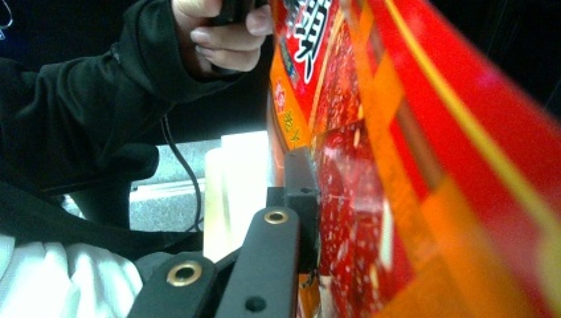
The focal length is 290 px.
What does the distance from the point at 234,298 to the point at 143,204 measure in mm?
1527

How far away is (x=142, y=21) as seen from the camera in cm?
25.2

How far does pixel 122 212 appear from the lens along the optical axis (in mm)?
552

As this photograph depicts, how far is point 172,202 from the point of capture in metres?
1.418

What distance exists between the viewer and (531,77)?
48.55 inches

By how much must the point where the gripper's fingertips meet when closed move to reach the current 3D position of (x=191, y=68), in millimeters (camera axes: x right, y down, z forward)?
(-92, -91, 157)

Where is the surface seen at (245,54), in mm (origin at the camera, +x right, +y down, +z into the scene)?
(-29, -88, 245)

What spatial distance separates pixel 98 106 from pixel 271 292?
1.224ft

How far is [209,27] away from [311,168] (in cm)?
17.9

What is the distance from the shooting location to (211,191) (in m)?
0.489

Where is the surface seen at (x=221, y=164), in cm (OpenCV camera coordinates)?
(-11.1, 1.2, 54.7)

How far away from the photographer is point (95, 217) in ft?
1.729

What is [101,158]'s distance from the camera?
397mm

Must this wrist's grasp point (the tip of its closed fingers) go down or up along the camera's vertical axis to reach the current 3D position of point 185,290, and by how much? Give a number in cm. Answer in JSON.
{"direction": "down", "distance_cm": 1.9}

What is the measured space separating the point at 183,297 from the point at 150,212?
1471mm

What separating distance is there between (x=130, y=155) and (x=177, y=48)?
30.4 centimetres

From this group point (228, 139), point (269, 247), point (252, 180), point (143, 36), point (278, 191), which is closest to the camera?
point (269, 247)

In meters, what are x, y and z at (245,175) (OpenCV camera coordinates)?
(-0.059, 0.029, 0.496)

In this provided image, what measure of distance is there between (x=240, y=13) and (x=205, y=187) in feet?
1.098

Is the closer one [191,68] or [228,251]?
[191,68]

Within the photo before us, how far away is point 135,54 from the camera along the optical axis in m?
0.275

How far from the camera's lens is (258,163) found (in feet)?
1.714

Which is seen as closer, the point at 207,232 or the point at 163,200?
the point at 207,232

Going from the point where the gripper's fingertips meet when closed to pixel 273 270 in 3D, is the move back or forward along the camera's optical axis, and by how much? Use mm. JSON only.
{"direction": "back", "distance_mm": 53}

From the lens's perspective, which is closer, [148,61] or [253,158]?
[148,61]

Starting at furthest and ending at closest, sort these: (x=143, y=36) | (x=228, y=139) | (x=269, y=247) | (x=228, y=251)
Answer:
(x=228, y=139), (x=228, y=251), (x=143, y=36), (x=269, y=247)

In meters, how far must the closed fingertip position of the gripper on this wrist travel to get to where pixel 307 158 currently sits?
0.007
